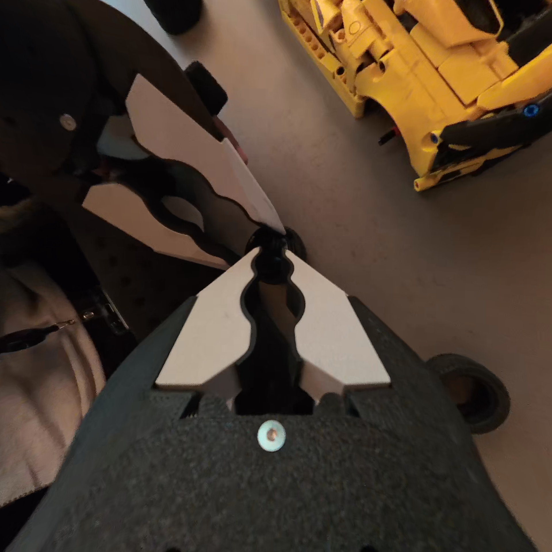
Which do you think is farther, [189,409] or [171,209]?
[171,209]

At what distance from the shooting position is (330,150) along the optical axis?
0.17 meters

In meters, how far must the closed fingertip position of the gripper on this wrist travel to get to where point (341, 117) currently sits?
0.12

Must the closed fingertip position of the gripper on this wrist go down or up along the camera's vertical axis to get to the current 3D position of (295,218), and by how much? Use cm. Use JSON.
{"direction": "up", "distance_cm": 3.0}

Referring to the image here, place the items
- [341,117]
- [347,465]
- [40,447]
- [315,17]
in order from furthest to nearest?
[40,447] → [341,117] → [315,17] → [347,465]

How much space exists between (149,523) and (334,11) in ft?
0.71

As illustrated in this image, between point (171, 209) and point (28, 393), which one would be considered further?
point (28, 393)

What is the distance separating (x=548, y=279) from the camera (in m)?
0.15

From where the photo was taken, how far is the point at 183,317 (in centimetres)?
8.6

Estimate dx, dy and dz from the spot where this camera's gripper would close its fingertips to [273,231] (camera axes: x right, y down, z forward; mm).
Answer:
(-1, -13, -6)

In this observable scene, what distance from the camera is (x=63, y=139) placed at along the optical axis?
10.5 cm

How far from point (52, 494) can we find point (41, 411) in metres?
0.26

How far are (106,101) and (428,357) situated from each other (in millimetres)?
236

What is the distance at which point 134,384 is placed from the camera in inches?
2.50

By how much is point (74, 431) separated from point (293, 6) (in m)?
0.41

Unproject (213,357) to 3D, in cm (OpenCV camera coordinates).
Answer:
(-1.9, 2.5, 7.1)

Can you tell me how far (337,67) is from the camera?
0.16 meters

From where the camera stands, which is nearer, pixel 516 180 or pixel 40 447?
pixel 516 180

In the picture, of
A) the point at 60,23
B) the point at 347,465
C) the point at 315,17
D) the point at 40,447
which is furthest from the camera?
the point at 40,447

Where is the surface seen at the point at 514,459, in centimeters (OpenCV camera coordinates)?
(15.9, 12.2, 15.4)

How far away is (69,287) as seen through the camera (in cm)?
27.1

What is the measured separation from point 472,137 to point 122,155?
180mm

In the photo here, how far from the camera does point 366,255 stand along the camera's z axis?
0.563 feet

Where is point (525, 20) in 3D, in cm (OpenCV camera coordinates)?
(11.2, -11.5, 10.4)

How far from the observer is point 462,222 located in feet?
0.51

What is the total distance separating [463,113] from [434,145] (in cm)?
1.6

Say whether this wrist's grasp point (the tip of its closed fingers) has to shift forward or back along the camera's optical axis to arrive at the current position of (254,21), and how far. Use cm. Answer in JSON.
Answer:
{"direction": "forward", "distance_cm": 3.2}
